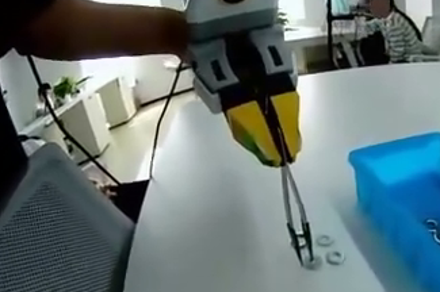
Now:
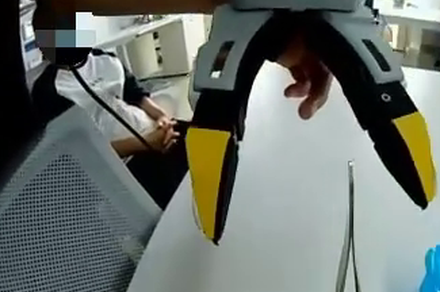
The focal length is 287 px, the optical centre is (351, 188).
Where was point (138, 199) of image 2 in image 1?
[113, 216]
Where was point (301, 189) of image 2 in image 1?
[244, 171]
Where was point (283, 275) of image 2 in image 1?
[253, 221]
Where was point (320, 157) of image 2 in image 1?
hidden
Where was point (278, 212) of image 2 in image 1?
[232, 188]
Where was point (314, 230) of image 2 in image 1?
[265, 189]
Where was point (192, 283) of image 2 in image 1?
[181, 254]
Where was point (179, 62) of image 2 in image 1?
[88, 146]
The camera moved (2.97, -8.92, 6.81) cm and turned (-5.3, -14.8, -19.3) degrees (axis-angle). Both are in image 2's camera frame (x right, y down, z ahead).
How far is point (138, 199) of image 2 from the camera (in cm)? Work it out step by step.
Same point in image 1: (113, 216)
Lens distortion: too large to triangulate
Depth ≈ 24.5 cm
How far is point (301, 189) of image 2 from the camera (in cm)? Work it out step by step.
Same point in image 1: (244, 171)
Lens distortion: too large to triangulate
Depth ≈ 31.4 cm
